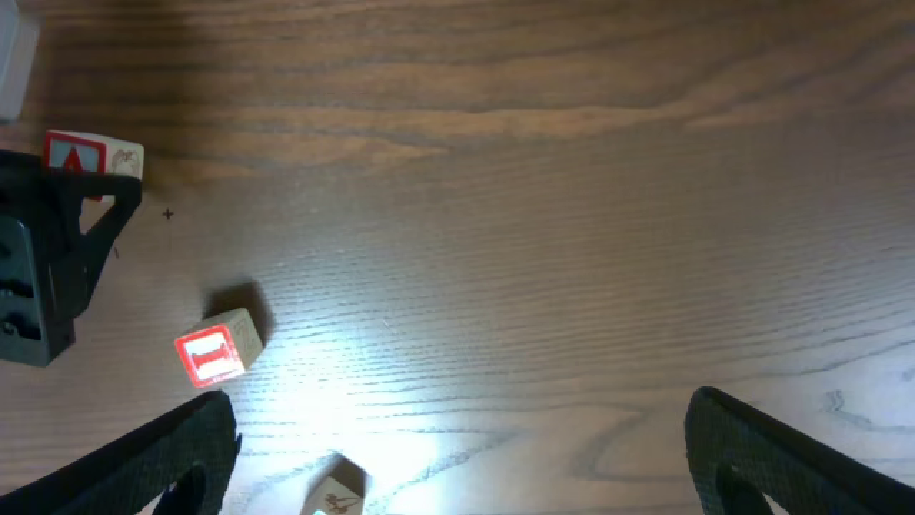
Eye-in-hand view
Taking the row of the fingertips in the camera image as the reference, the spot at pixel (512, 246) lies above it.
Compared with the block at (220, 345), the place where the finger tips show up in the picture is lower.
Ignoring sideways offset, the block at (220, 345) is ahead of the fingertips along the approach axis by 131 millimetres.
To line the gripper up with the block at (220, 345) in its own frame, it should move 125 millimetres left and 75 millimetres down.
